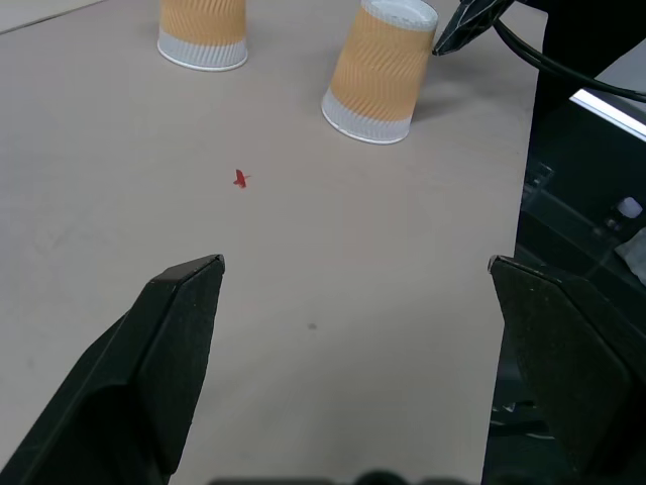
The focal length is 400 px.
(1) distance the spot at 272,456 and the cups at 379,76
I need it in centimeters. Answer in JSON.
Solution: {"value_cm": 22.7}
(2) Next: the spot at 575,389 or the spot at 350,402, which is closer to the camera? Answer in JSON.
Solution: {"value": "spot at 575,389"}
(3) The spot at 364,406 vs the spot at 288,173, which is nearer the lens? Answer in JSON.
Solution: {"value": "spot at 364,406"}
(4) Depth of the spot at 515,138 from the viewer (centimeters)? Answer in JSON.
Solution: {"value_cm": 32.9}
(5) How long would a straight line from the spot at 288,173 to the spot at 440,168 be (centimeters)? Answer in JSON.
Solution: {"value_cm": 11.2}
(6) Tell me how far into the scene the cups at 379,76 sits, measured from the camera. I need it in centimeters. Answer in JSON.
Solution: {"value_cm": 26.0}
